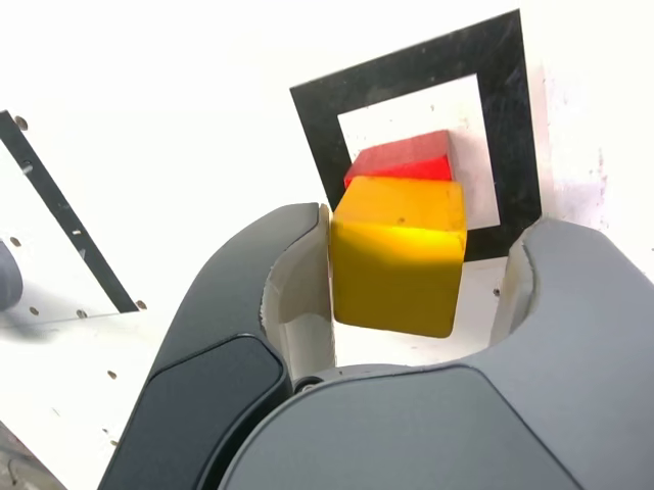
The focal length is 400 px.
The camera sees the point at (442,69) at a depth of 164mm.
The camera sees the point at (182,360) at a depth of 71mm.
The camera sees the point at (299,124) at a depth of 191mm.
